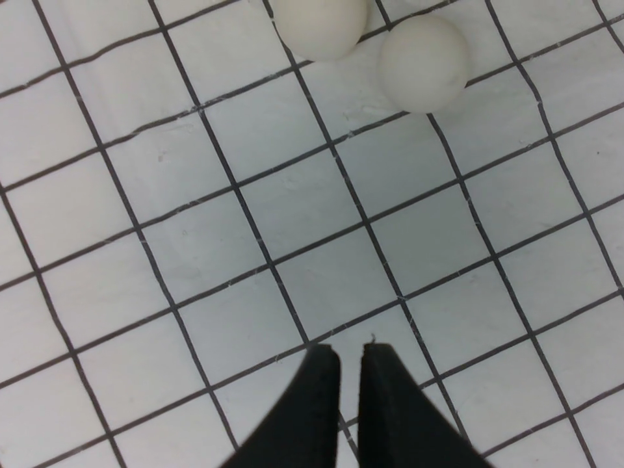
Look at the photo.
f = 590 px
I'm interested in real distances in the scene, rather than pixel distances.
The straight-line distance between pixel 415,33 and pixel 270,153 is 3.2 in.
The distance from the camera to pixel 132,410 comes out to 10.2 in.
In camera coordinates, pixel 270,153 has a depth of 10.5 in.
